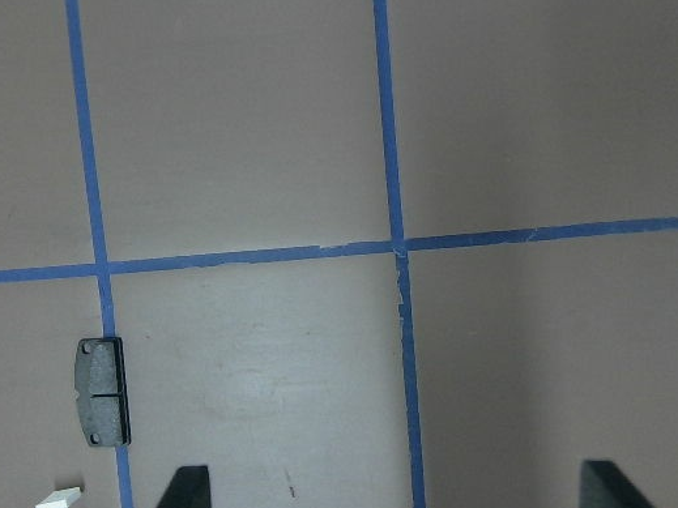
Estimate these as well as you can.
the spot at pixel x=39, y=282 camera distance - 0.495m.
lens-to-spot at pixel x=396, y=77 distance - 0.469m.
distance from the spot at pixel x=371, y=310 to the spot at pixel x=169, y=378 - 0.174m.
